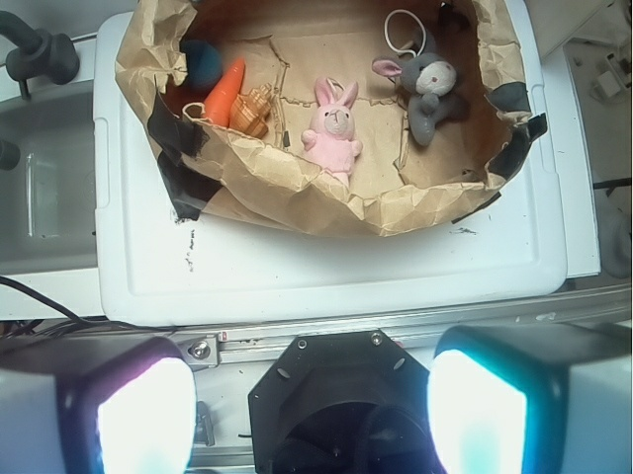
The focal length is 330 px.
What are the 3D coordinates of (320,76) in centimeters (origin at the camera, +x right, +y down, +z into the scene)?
(1.8, -14.8, 28.7)

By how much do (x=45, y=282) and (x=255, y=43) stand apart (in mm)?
306

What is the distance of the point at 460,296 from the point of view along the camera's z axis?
28.3 centimetres

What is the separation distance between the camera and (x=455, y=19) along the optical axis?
10.12 inches

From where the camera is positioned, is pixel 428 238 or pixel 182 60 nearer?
pixel 182 60

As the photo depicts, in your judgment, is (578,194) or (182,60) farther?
(578,194)

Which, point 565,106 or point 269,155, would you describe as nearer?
point 269,155

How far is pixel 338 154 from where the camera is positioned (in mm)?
266

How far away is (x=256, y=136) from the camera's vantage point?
27.9 cm

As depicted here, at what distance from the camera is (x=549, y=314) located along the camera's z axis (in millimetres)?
288

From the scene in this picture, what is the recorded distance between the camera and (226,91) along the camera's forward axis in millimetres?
274

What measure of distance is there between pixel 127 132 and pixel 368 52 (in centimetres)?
23.5

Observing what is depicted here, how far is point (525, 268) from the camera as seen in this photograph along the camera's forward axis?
284 mm

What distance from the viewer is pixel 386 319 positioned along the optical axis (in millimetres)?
289

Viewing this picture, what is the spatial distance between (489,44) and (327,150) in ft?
0.423

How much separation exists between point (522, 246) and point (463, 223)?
0.196 feet

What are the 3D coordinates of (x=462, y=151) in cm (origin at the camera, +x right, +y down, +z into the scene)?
(13.9, -7.8, 27.5)

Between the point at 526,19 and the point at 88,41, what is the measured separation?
436 millimetres

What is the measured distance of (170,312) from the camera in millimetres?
288

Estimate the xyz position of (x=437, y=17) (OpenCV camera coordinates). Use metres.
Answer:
(0.121, -0.199, 0.273)

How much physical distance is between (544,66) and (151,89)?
0.348 m
